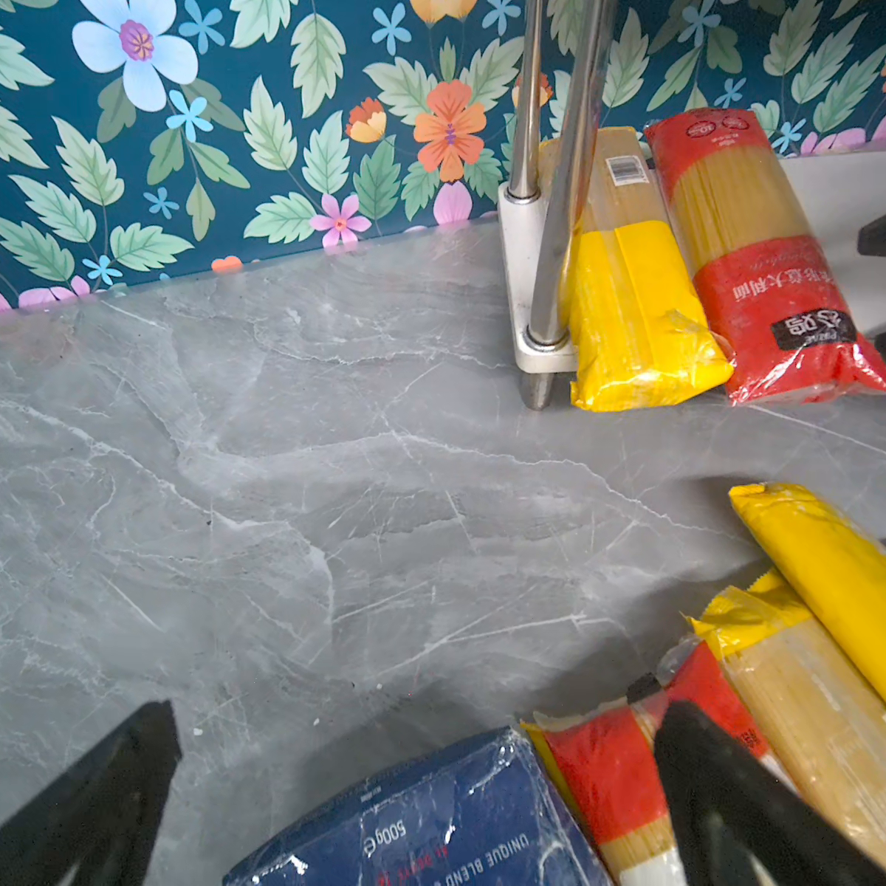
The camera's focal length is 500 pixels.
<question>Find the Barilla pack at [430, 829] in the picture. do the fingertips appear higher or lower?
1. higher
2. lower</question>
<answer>1</answer>
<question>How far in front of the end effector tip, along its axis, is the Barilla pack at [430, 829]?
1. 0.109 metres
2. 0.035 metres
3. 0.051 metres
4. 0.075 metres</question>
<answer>3</answer>
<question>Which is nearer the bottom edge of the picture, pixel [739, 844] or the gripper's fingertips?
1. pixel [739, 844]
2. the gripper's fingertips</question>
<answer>1</answer>
